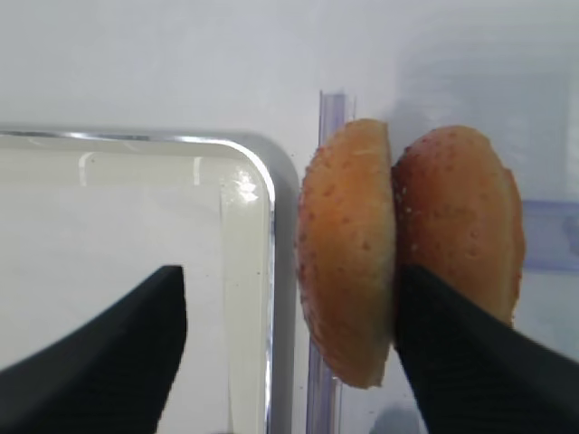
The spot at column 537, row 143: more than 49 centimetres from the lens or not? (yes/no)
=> no
